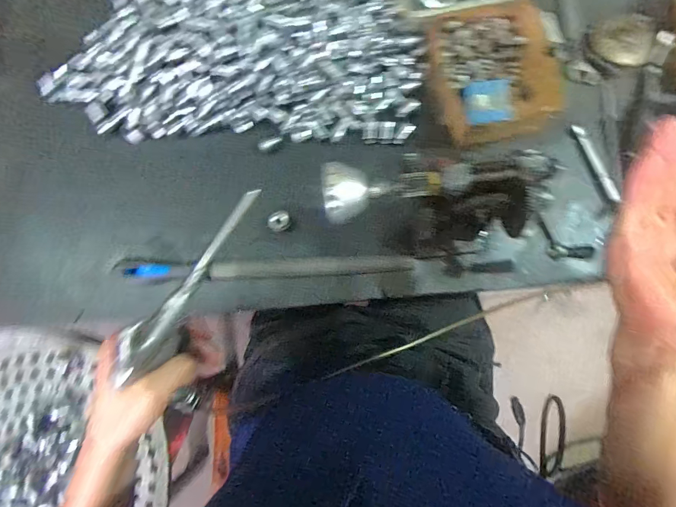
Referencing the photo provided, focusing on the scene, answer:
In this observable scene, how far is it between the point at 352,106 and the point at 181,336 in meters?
0.35

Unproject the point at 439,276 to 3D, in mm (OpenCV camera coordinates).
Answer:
(127, 29, 483)

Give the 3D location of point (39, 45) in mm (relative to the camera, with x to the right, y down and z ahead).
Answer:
(-566, -395, 731)

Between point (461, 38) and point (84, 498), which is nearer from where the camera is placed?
point (84, 498)

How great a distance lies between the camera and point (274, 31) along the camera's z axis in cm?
45.6

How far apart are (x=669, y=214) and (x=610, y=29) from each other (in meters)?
0.38

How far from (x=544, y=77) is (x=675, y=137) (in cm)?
29.9

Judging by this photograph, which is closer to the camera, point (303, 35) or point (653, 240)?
point (653, 240)

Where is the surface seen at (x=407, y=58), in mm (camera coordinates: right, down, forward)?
(94, -261, 518)

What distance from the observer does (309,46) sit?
1.580 ft

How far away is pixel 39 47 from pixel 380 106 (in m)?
0.69

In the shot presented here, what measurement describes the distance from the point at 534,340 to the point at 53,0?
1348 mm

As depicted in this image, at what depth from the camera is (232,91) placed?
496mm

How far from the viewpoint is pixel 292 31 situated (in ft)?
1.57

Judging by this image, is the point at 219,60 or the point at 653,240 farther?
the point at 219,60

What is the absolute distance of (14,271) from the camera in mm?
519

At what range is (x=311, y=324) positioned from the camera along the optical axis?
59.3cm

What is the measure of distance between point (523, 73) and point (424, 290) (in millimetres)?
317

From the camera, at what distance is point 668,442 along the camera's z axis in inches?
11.45

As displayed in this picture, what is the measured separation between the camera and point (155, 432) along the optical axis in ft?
1.65

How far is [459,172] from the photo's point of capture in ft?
1.06
